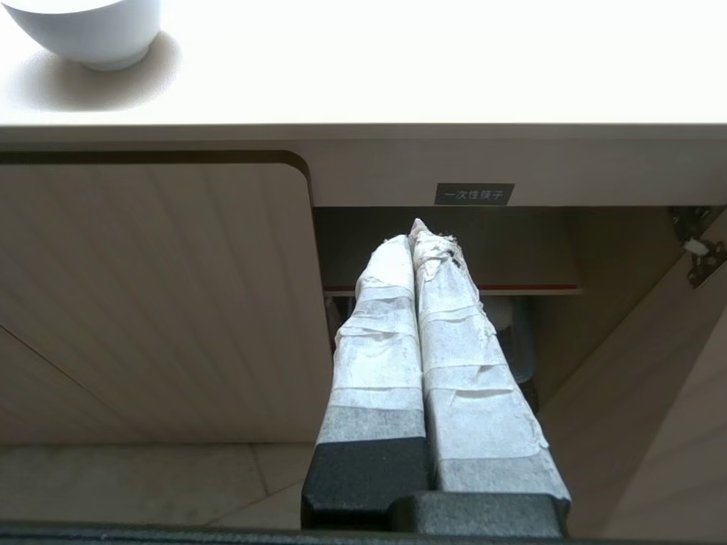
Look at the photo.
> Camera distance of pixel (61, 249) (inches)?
The depth is 18.7 in.
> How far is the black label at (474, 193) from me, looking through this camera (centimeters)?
43.7 cm from the camera.
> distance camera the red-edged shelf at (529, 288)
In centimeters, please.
I'd say 78.5 cm.
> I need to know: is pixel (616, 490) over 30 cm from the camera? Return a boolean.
true
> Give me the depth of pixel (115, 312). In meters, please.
Somewhere near 0.583 m.
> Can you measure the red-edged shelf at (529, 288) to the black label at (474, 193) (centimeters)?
I get 39.9 cm.
